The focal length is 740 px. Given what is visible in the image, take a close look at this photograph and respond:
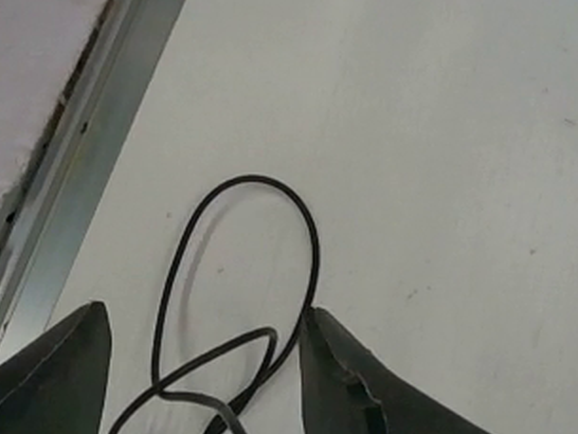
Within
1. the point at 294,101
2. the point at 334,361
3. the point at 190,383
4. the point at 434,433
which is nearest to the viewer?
the point at 434,433

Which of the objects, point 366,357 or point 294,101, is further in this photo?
point 294,101

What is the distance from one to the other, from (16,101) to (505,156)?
0.811 ft

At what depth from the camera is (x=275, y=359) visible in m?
0.323

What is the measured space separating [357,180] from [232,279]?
0.075 metres

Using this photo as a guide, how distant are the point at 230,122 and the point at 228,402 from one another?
0.137 meters

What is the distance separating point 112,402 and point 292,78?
179 millimetres

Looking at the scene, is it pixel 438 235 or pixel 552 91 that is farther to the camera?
pixel 552 91

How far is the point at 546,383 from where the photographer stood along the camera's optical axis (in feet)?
1.023

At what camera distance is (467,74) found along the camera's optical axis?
0.369 meters

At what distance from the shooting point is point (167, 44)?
1.278 ft

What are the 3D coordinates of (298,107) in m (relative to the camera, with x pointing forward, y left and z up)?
(0.370, -0.004, 0.054)

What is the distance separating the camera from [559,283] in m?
0.327

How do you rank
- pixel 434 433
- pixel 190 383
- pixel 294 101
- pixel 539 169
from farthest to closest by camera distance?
pixel 294 101 > pixel 539 169 > pixel 190 383 > pixel 434 433

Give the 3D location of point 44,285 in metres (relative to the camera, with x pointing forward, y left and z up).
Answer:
(0.347, 0.117, -0.033)

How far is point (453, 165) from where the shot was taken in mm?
351

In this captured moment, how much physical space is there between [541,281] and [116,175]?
20.3 centimetres

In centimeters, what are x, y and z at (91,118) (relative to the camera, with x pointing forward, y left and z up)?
(38.3, 10.3, 5.1)

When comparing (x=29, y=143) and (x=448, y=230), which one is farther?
(x=29, y=143)

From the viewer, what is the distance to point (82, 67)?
1.284 feet

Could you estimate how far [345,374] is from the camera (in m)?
0.108

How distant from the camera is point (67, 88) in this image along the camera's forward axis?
1.264 ft

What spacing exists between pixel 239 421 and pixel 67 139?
171mm
